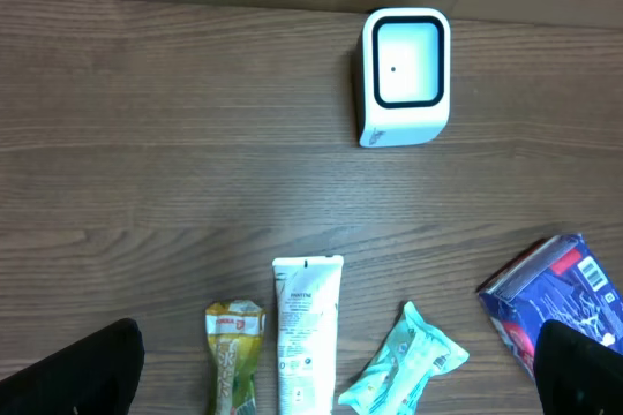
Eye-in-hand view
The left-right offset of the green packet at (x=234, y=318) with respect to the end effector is 9cm to the left.
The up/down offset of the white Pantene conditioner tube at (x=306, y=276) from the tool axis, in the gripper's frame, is 16cm down.
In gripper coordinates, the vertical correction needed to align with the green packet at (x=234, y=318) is 17cm down.
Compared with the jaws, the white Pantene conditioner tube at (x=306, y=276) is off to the left.
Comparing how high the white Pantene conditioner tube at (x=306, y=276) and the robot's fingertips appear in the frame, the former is higher.
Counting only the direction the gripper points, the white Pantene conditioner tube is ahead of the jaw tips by 24cm.
